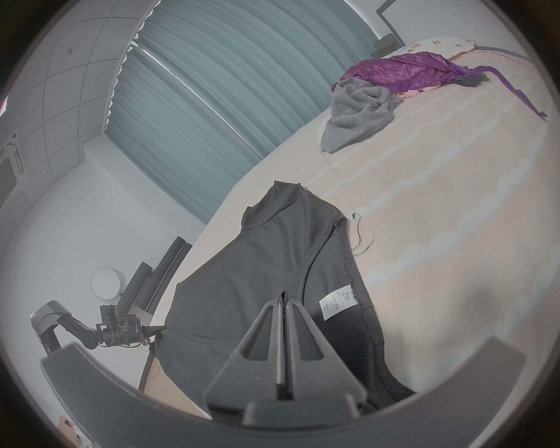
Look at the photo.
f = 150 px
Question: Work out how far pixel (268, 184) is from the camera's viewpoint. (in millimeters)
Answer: The depth is 532 mm.

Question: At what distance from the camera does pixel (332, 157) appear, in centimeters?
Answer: The depth is 30 cm.

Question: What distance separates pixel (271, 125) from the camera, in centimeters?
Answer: Approximately 137 cm.

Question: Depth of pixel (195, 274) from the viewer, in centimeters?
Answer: Maybe 43 cm.

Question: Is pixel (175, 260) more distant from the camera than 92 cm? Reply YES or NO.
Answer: YES

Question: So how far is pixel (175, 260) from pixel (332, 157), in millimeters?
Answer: Looks like 2425 mm.

